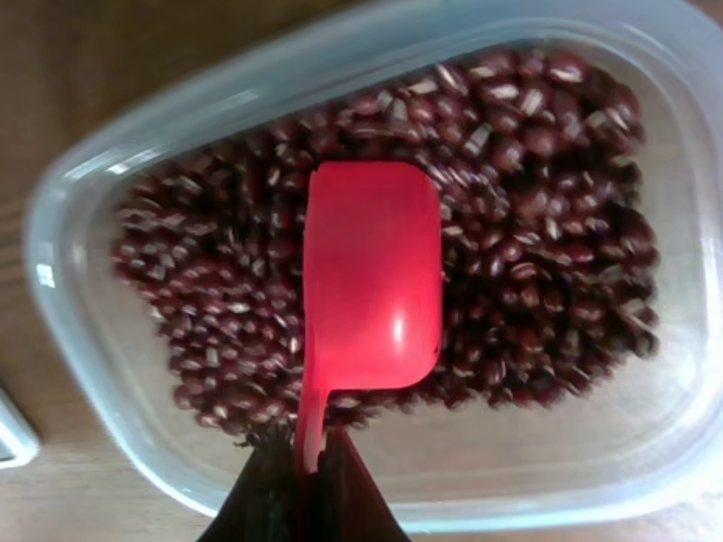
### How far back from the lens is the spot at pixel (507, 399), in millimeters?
I'd say 142 millimeters.

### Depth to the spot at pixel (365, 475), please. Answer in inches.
I'd say 2.9 inches.

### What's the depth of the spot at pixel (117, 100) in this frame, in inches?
Its depth is about 7.1 inches.

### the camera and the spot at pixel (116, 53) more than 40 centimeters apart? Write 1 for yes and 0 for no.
0

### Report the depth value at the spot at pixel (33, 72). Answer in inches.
7.1 inches or so.

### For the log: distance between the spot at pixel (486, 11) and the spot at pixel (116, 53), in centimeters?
Looks like 14.4 centimeters.

